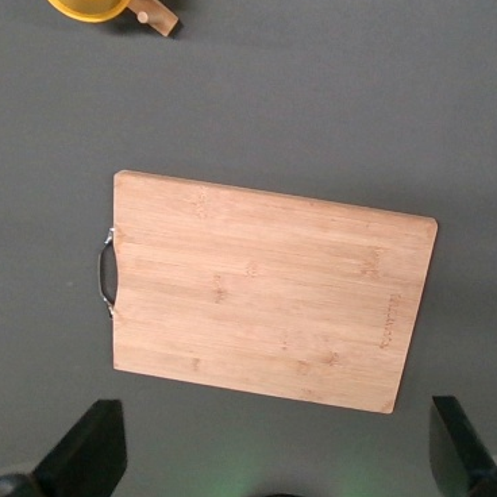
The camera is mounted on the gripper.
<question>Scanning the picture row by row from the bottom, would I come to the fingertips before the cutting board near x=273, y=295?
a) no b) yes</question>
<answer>b)</answer>
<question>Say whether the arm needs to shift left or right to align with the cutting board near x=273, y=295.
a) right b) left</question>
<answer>b)</answer>
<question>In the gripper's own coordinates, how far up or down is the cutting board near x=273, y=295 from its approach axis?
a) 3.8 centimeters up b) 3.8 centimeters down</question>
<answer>b)</answer>
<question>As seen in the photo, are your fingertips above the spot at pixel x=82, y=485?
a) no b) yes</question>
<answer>b)</answer>
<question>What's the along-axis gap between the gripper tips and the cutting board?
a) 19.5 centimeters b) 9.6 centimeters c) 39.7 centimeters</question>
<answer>c)</answer>
